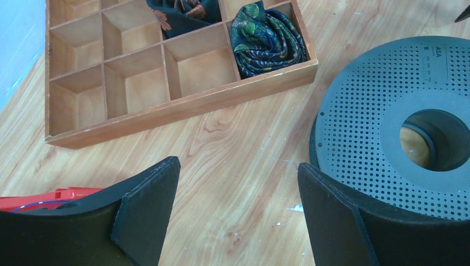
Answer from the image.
Quick one: is the wooden divided tray at (132, 80) right or left of the gripper in the frame?
left
Which is true of the perforated dark grey spool compared with the wooden divided tray at (132, 80): it is farther from the camera, or it is closer to the camera?
closer
The perforated dark grey spool stays put; if you carried the wooden divided tray at (132, 80) there, would you move it right or left across the image?
right
